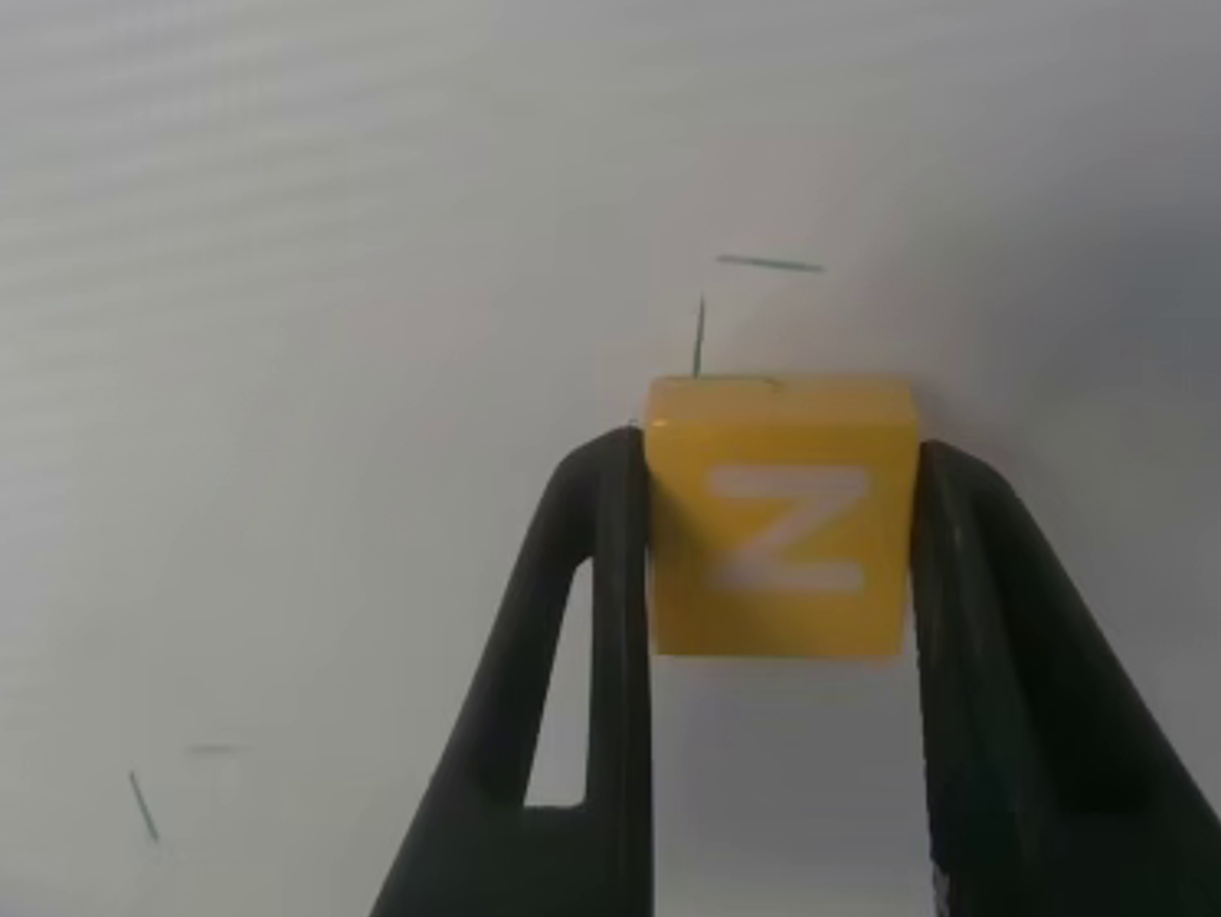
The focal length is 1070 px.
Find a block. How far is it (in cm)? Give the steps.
Position in the image: (783, 450)
Opposite edges: (782, 378), (782, 656)
Size in the image = 656 - 378 = 278 px
Real size ≈ 3.3 cm
Depth = focal length · real size / size in the image = 1070 · 3.3 / 278 = 12.7 cm
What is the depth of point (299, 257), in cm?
13.1
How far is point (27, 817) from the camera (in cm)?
17.2
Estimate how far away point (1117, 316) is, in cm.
13.1
